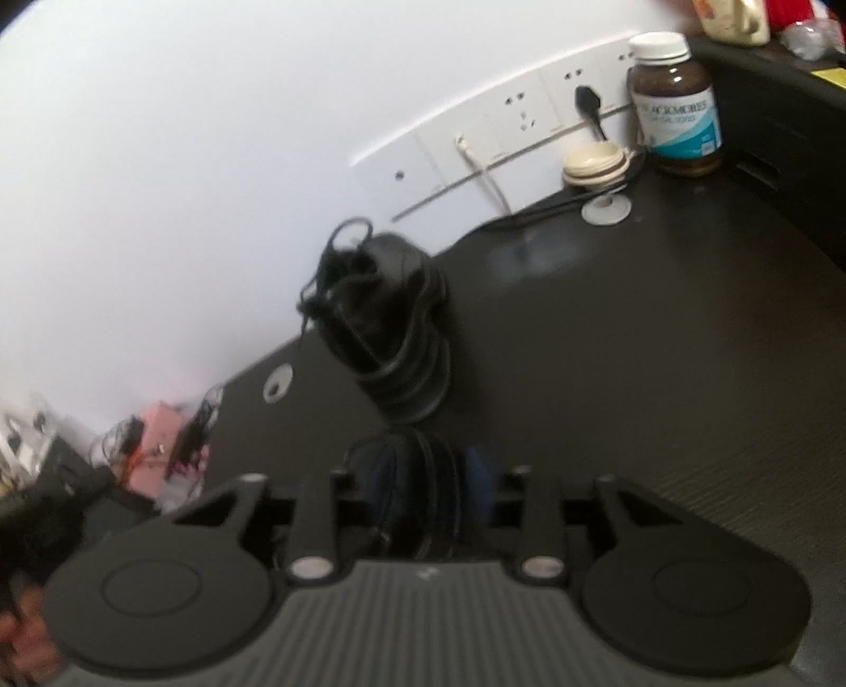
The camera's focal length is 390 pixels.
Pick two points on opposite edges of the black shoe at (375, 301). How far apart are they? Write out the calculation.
Actual size ≈ 16.8 cm
Edge pixels: (326, 247), (449, 381)
Size in the image = √((449 - 326)² + (381 - 247)²) = 182 px
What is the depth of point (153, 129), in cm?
33.8
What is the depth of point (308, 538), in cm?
6.4
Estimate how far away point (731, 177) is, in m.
0.31
